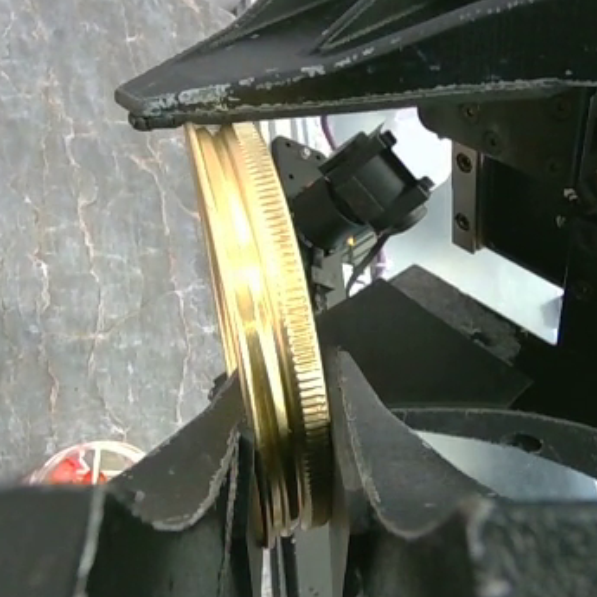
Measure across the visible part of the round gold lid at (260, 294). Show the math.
Physical span ≈ 7.3 cm
Endpoints: (228, 126), (306, 527)
Apparent span = √((306 − 228)² + (527 − 126)²) = 409 px
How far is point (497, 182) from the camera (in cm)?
18.8
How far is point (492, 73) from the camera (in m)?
0.11
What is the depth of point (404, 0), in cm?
13.0
